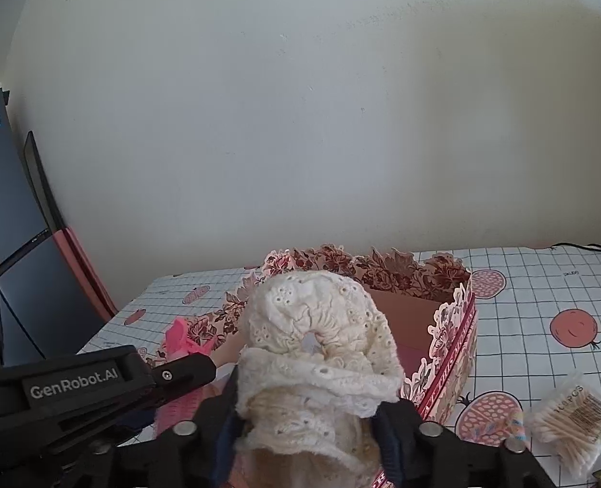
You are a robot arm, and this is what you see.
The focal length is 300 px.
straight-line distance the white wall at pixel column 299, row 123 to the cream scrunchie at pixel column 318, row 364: 20.6 in
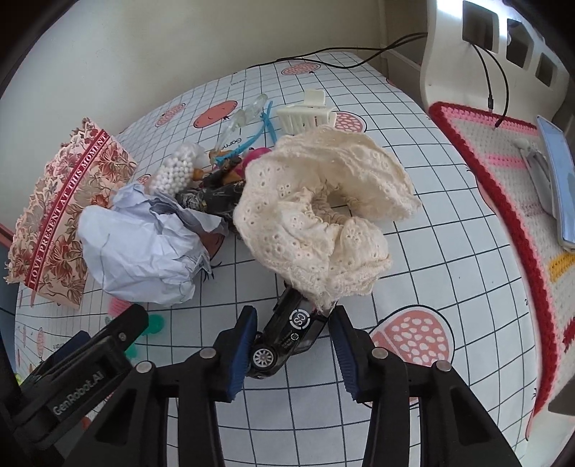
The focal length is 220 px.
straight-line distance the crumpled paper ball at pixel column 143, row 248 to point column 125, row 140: 17.6 in
